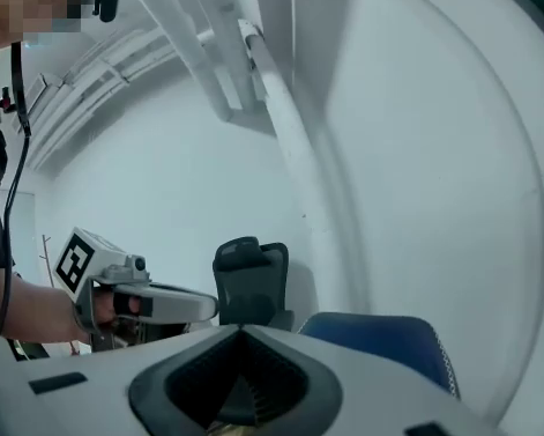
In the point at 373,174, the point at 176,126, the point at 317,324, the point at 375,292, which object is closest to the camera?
the point at 317,324

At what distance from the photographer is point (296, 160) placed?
65.0 cm

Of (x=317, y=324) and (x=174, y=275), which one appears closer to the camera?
(x=317, y=324)

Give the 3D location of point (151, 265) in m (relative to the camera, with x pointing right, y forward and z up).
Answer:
(-0.974, 1.169, -0.372)

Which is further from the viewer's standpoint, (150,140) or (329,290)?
(150,140)

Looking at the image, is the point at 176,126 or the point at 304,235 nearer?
the point at 304,235

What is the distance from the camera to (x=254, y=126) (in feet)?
4.086

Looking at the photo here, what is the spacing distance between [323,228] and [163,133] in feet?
4.949

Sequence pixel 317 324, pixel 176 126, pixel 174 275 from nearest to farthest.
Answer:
pixel 317 324
pixel 174 275
pixel 176 126

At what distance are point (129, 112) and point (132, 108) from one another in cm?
5.7

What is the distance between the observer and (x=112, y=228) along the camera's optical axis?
1.214 meters

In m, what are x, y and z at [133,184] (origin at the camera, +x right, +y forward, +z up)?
(-1.204, 1.247, 0.339)

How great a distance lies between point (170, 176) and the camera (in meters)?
1.236

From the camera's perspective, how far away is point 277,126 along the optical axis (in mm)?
845

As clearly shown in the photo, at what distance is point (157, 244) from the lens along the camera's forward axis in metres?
1.186

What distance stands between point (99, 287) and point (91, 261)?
3.3 cm

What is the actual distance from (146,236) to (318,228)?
1.327 metres

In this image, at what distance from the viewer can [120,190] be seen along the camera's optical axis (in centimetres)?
124.9

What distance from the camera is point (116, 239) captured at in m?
1.201

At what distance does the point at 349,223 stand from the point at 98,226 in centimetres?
212.7

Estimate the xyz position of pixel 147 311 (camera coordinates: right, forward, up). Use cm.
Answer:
(-12.8, 13.6, -9.7)

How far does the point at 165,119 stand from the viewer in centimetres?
129.4

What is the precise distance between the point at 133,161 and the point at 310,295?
186.2cm
